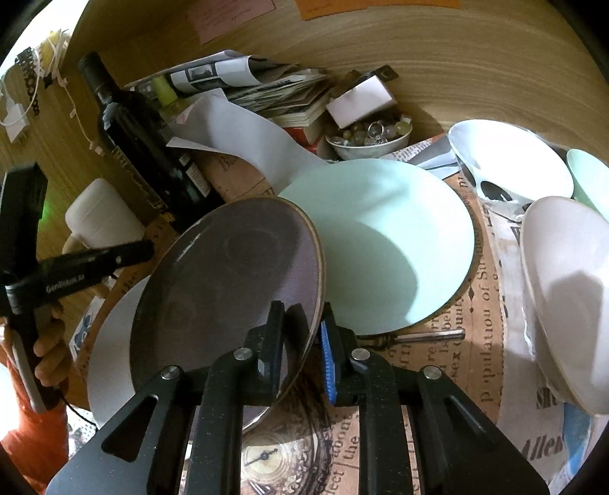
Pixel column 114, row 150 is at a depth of 17.2 centimetres.
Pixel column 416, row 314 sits 12.7 centimetres from the camera.
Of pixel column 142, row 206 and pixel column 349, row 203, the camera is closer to pixel column 349, row 203.
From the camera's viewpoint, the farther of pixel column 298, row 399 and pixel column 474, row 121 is pixel column 474, row 121.
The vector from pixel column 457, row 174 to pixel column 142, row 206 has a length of 42.7 centimetres.
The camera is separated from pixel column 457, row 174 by 20.2 centimetres.
